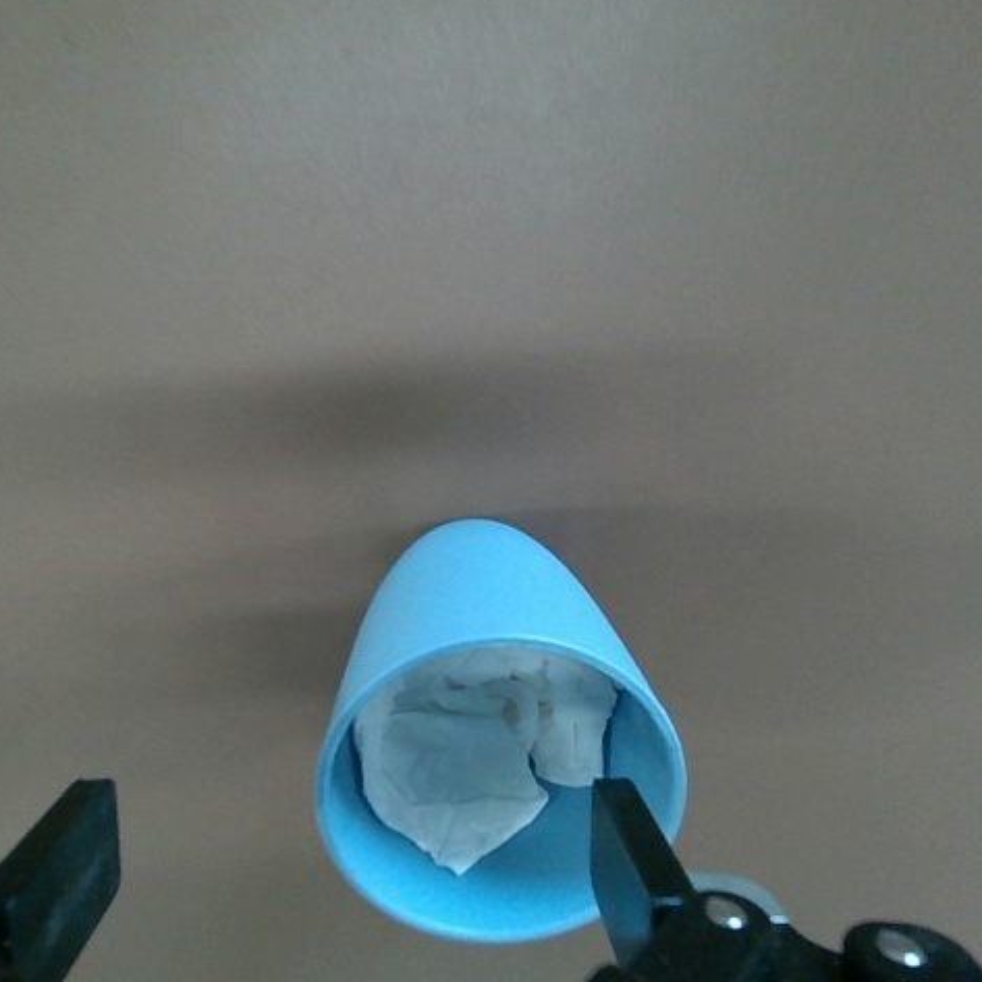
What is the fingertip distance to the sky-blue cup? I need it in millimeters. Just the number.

59

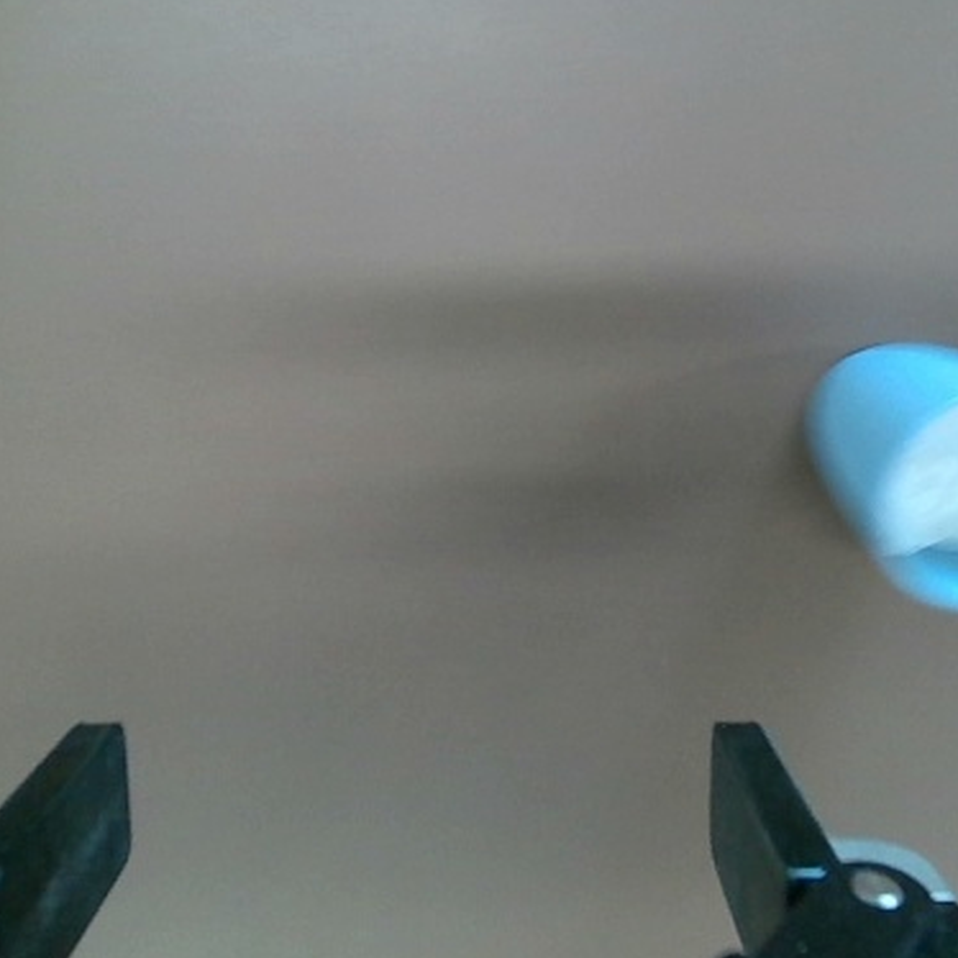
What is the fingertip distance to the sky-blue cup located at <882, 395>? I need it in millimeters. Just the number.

257

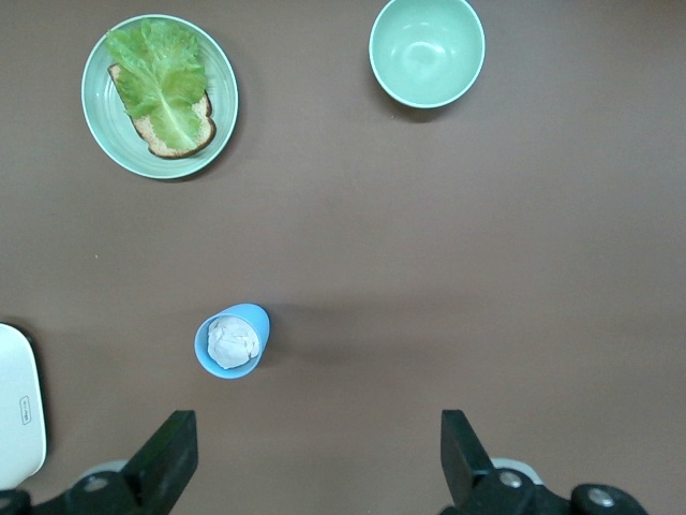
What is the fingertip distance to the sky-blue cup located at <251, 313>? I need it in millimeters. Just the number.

370

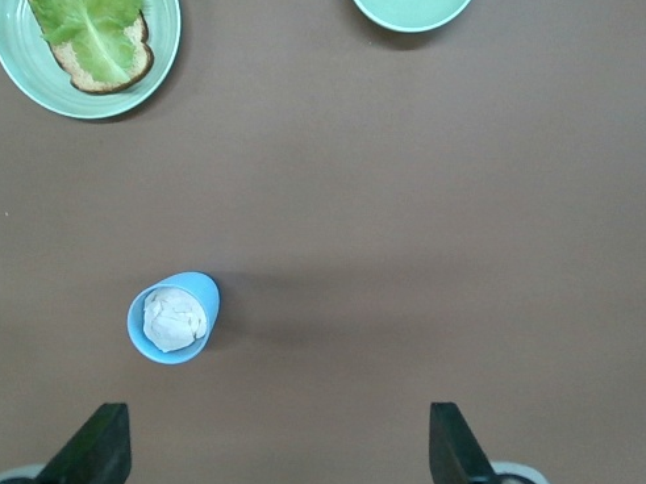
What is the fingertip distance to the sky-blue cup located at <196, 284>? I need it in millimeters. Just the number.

369

